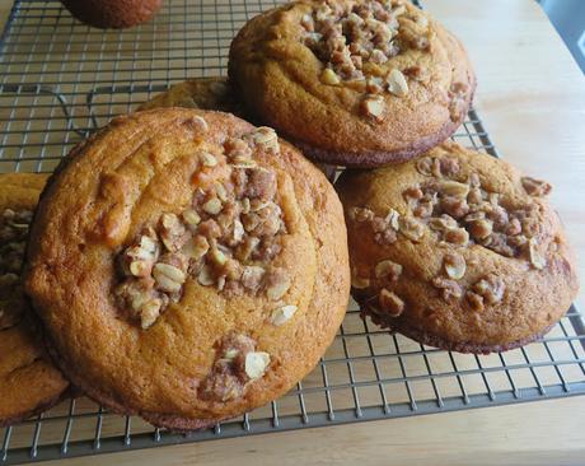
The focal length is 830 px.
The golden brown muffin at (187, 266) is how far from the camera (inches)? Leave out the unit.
10.0
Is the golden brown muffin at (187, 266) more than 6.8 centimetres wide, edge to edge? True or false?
true
